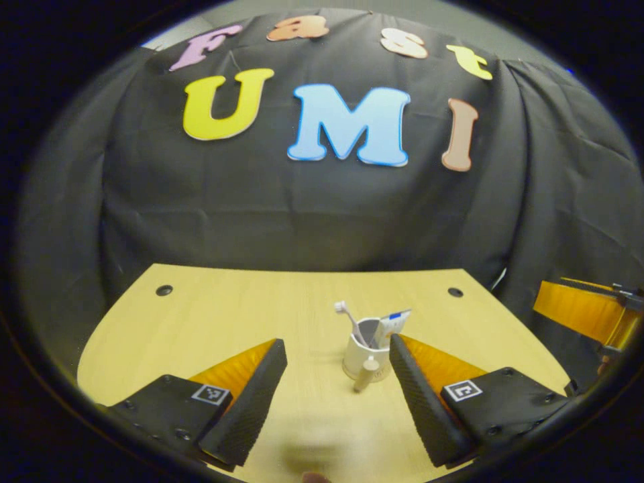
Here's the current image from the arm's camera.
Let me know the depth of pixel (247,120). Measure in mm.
530 millimetres
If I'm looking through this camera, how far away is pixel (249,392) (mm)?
68 millimetres
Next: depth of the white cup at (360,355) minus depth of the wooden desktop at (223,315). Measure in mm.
-161 millimetres
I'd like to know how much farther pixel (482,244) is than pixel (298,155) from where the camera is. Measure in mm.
102 millimetres
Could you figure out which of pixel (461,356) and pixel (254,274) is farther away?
Pixel (254,274)
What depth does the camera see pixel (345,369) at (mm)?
321 millimetres
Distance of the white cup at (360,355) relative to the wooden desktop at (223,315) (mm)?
335 millimetres
